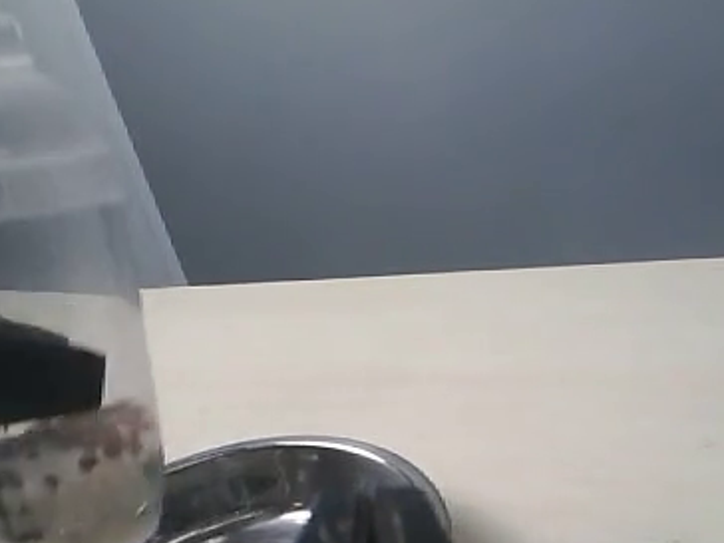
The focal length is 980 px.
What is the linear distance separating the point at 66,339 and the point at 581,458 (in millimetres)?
271

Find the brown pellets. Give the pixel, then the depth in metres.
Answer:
(74,444), 0.287 metres

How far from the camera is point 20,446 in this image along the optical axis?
28.2cm

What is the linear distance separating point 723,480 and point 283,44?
0.712 meters

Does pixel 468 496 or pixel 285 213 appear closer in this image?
pixel 468 496

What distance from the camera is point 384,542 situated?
0.099 metres

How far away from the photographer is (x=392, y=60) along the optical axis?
37.81 inches

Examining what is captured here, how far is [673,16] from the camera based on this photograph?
0.819 metres

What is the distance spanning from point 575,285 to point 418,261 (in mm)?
452

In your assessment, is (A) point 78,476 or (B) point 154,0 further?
(B) point 154,0

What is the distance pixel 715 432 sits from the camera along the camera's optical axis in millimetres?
452

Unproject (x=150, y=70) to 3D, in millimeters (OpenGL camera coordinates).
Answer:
(-238, 225, -1116)

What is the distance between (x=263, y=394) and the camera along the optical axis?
617mm

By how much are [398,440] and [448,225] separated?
53.6 centimetres

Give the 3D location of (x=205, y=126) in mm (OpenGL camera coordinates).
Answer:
(-177, 164, -1120)

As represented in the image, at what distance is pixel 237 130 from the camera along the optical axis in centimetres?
110.0

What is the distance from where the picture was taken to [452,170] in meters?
0.996

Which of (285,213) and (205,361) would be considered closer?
(205,361)
